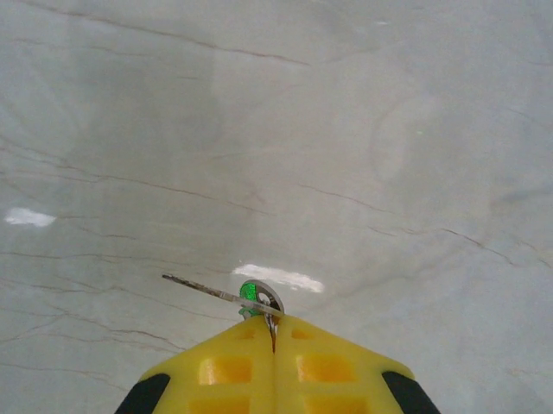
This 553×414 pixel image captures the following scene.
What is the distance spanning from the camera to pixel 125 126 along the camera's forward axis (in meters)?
0.085

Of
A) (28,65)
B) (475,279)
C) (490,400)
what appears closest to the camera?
(28,65)

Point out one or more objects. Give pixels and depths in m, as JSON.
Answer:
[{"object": "key", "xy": [257, 296], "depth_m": 0.108}]

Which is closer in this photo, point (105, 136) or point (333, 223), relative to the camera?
point (105, 136)

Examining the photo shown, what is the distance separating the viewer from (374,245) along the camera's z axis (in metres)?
0.123

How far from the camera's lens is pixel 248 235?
106 mm

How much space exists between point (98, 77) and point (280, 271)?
0.077 metres

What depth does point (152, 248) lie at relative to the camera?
3.88 inches

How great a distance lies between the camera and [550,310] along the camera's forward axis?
176 millimetres

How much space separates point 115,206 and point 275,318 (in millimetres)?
52

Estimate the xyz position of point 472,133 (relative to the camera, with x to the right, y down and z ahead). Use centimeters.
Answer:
(7.1, -2.7, 11.9)

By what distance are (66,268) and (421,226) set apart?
0.119m

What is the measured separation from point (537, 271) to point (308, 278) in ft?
0.397

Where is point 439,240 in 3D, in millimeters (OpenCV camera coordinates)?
(66, 13, 133)

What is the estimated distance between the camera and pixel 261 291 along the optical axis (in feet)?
0.356

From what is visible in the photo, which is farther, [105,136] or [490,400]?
[490,400]

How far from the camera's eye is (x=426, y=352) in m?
0.156

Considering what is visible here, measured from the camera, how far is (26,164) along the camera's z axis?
81mm
